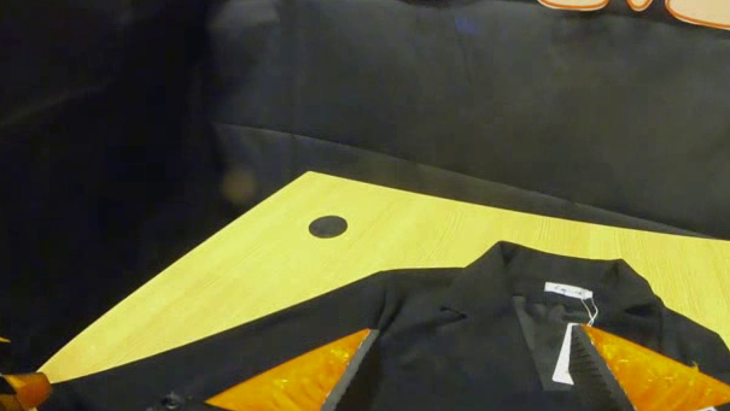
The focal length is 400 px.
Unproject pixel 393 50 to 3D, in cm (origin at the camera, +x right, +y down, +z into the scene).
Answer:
(4.2, -32.7, 68.7)

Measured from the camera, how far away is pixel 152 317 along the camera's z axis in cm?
39.0

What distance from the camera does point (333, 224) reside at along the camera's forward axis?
55.6cm

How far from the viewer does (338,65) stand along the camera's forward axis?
2.526 feet

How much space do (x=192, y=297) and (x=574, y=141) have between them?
61.8cm

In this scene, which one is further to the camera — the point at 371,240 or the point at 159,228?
the point at 159,228

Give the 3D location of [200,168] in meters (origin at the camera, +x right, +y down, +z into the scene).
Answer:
(-0.483, -0.115, 1.079)

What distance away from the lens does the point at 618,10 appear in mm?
439

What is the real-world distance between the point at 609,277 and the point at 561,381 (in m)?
0.160

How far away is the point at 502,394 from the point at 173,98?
977 millimetres

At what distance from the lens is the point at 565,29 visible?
0.503m

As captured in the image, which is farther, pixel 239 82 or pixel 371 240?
pixel 239 82

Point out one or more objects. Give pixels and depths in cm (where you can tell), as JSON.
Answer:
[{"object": "white paper-like tag", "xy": [562, 360]}, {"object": "black garment", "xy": [474, 393], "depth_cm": 28.0}]

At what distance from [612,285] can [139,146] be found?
98.9cm

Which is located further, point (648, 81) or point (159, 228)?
point (159, 228)

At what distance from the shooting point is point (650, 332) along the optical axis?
0.936ft

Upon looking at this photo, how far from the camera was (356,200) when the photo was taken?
2.013 ft

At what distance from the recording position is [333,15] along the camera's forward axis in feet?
2.373
